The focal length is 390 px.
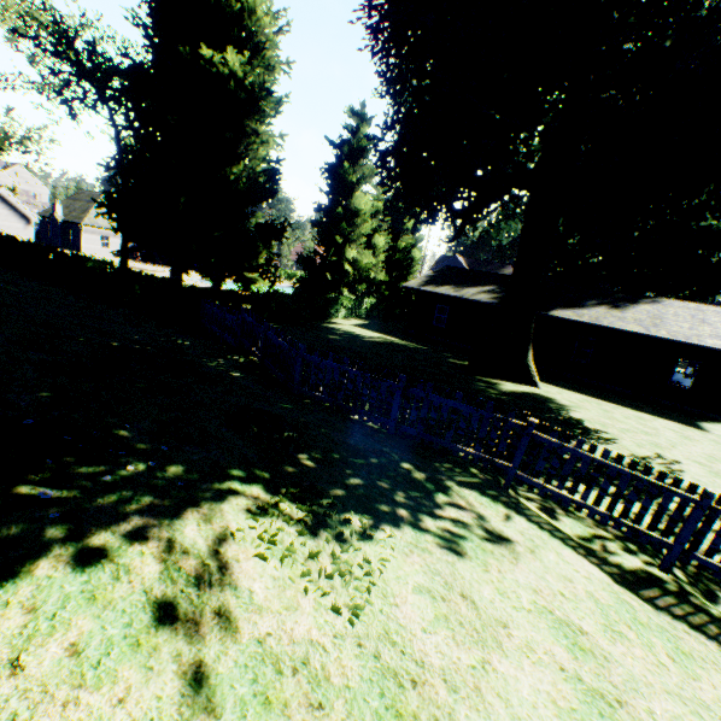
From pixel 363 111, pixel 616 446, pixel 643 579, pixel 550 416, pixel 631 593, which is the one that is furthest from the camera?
pixel 363 111

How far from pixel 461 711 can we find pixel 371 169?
107 feet

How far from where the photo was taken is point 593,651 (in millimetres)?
3703

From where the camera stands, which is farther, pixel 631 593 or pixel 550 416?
pixel 550 416

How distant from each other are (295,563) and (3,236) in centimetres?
3869

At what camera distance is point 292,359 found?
359 inches

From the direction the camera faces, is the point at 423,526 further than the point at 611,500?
No

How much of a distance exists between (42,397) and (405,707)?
5587 mm

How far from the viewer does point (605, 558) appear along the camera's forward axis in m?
5.95

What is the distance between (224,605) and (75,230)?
2322 inches

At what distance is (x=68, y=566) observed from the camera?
2824 mm

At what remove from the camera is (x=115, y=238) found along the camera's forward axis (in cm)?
5039

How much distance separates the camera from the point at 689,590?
5766 mm

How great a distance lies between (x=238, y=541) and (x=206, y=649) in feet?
3.43

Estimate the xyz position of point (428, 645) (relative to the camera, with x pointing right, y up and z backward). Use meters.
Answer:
(0.57, -2.36, -3.13)

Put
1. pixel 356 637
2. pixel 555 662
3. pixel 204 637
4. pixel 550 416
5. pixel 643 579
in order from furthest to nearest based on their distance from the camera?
pixel 550 416 → pixel 643 579 → pixel 555 662 → pixel 356 637 → pixel 204 637

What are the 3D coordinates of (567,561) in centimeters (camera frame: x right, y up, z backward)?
(282, -274, -515)

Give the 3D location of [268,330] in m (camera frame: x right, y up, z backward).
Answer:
(-2.51, 0.80, -10.59)

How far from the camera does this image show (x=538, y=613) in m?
3.96

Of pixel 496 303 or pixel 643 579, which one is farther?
pixel 496 303

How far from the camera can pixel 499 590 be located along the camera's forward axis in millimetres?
4135

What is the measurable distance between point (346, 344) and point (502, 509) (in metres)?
16.5

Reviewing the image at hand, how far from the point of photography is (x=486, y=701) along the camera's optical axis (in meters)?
2.79
